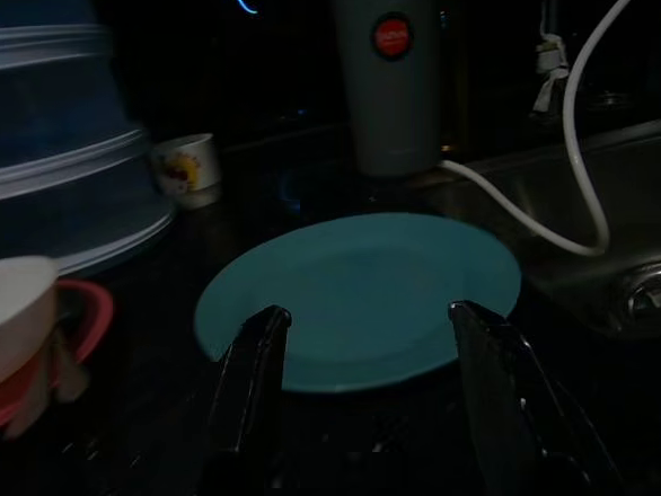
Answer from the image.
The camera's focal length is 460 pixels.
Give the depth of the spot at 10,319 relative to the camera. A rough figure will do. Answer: 26 cm.
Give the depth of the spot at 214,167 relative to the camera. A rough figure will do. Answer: 58 cm.
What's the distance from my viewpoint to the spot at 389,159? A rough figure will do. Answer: 55 cm.
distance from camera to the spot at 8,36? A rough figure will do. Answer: 38 cm.
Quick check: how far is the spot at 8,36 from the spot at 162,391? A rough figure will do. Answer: 33 cm.
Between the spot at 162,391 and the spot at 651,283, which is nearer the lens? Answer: The spot at 162,391.
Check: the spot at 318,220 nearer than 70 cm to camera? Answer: Yep.
